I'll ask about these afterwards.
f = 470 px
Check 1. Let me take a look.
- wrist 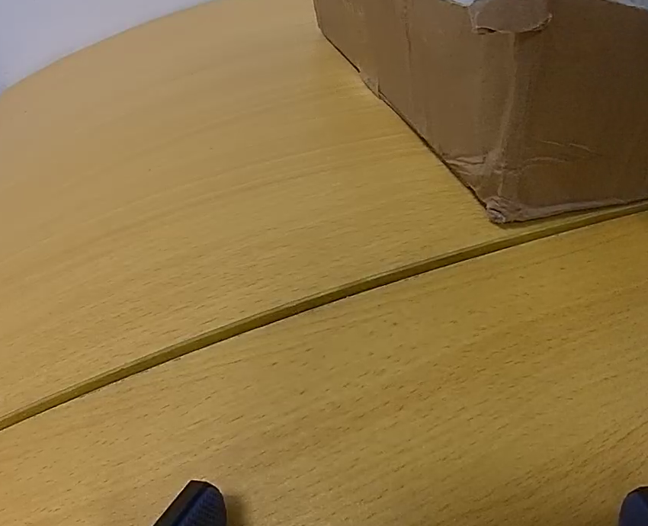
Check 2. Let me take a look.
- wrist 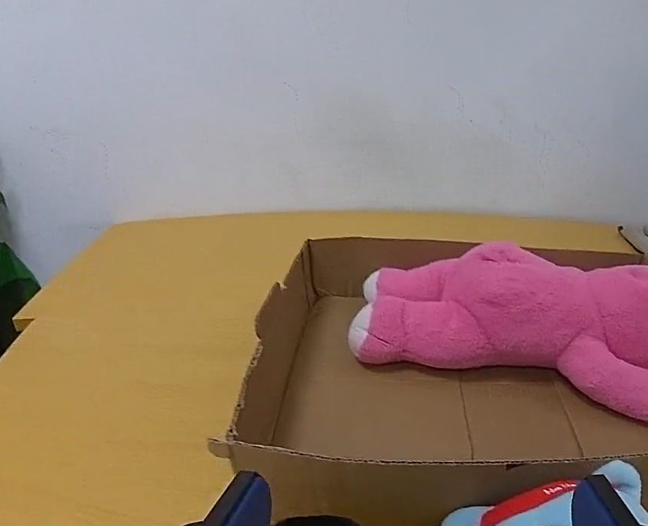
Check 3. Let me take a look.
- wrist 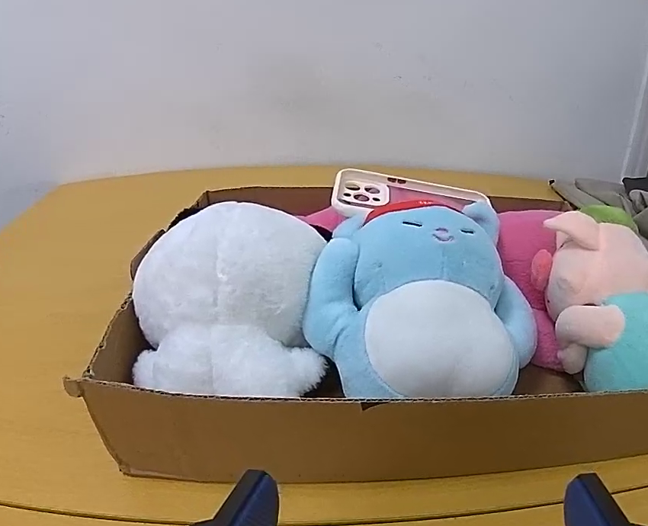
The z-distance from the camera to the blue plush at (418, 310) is 28.3 centimetres.
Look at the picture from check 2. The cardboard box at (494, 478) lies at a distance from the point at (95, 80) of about 98.3 centimetres.
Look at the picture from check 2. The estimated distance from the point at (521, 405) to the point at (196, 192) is 75.7 centimetres.
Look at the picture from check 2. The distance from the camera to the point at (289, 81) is 83.5 centimetres.
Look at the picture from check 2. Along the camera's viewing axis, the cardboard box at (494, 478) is 24.5 centimetres out.
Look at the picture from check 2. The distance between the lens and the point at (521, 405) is 38.9 centimetres.
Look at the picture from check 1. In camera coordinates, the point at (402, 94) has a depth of 22.3 centimetres.
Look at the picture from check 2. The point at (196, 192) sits 93.7 centimetres from the camera.
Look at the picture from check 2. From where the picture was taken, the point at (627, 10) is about 69.3 centimetres away.
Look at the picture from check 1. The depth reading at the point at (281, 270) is 18.2 centimetres.
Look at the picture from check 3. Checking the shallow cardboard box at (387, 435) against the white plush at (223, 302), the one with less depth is the shallow cardboard box.
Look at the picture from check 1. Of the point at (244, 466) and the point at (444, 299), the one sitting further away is the point at (444, 299).
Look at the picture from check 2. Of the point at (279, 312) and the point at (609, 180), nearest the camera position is the point at (279, 312).
